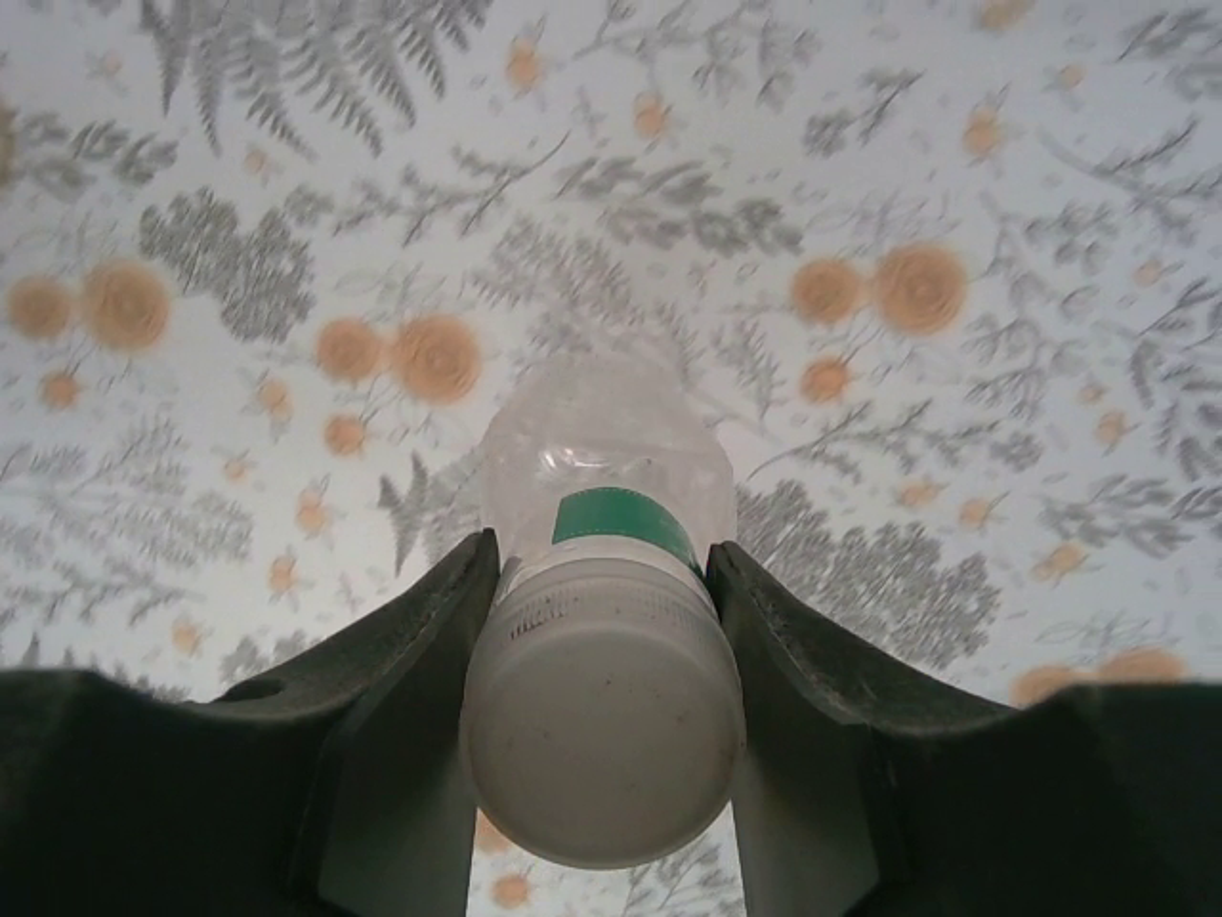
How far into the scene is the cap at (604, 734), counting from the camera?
About 4.1 inches
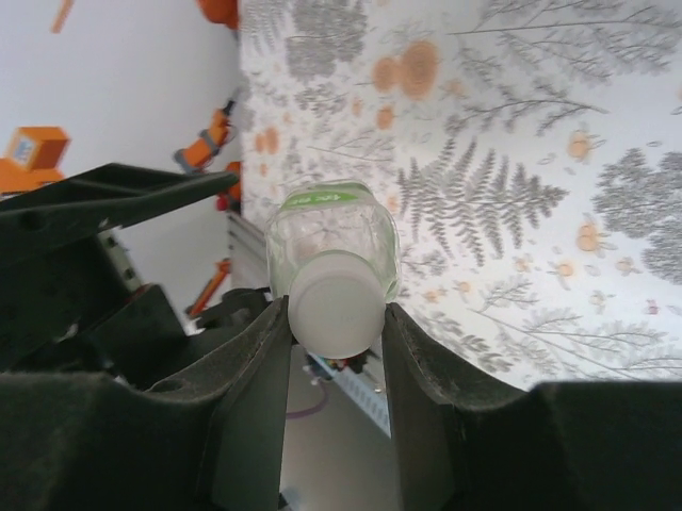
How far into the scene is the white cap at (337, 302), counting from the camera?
About 5.2 inches
